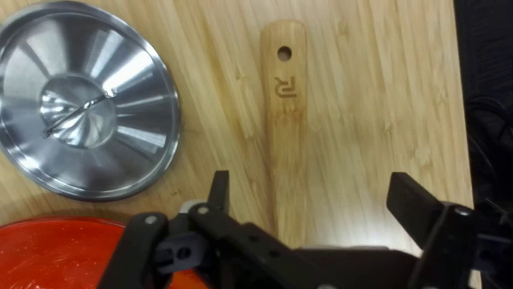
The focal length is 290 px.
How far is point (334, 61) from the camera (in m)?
0.170
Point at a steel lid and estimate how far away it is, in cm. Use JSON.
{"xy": [86, 104], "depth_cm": 17.5}
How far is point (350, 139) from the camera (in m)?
0.184
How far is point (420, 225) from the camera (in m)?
0.131
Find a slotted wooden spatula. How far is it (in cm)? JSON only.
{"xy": [288, 137], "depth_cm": 17.3}
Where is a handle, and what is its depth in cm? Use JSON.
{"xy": [288, 168], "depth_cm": 17.9}
